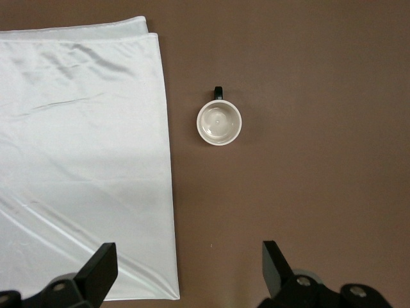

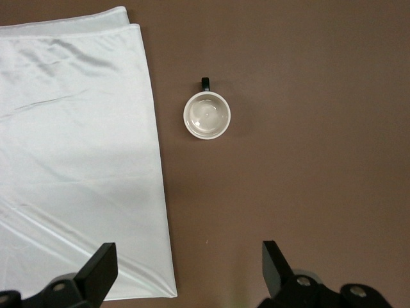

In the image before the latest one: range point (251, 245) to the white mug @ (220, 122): 332 mm.
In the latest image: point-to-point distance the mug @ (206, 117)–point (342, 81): 324 mm.
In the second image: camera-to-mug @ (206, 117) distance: 580 mm.
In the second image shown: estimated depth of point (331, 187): 609 mm.
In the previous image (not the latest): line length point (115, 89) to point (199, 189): 317 mm.
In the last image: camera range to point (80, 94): 570 mm.
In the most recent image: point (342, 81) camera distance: 565 mm.
